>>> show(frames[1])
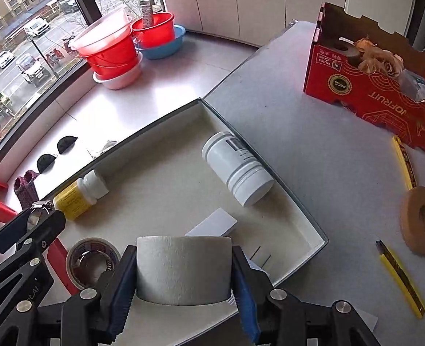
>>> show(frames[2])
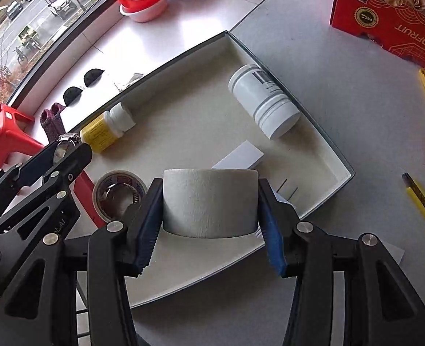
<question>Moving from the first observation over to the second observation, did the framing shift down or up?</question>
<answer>Down</answer>
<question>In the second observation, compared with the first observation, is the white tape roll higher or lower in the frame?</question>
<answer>Higher</answer>
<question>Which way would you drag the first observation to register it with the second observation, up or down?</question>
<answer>Up</answer>
